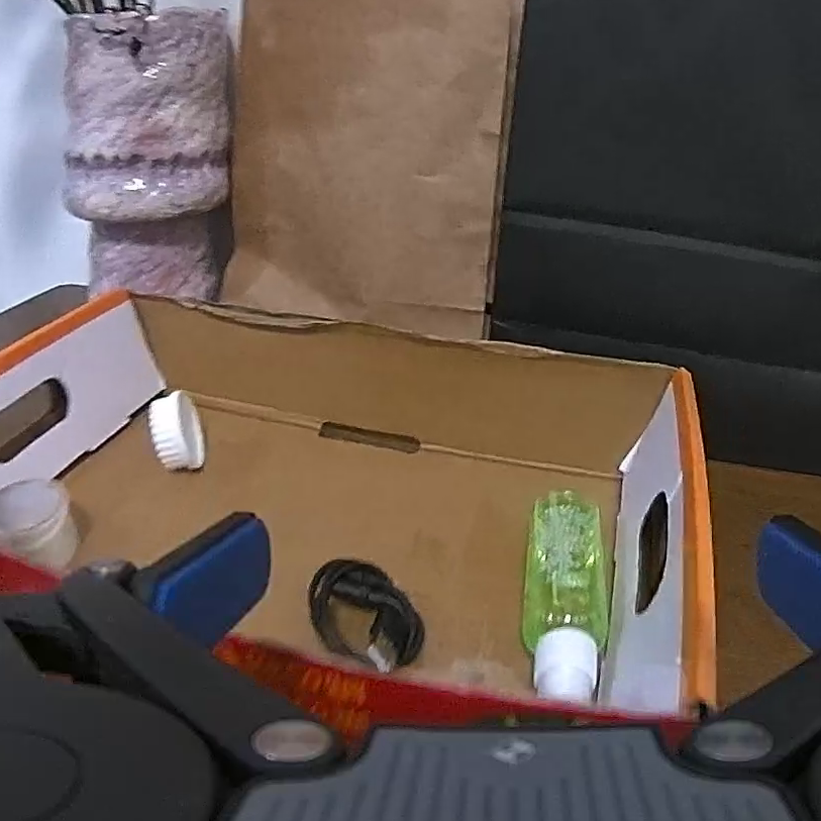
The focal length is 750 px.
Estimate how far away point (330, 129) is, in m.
0.470
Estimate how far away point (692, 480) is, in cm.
27.3
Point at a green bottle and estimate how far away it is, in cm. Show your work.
Location: (567, 587)
Edges: (524, 596), (607, 596)
Size in pixels = 607 - 524 = 83 px
Real size ~ 3.2 cm
Depth = focal length * real size / size in pixels = 750 * 3.2 / 83 = 28.9 cm
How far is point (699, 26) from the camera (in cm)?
36.3
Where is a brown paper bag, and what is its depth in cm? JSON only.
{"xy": [371, 81], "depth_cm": 45.5}
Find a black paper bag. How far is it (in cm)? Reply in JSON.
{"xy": [746, 77], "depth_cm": 36.4}
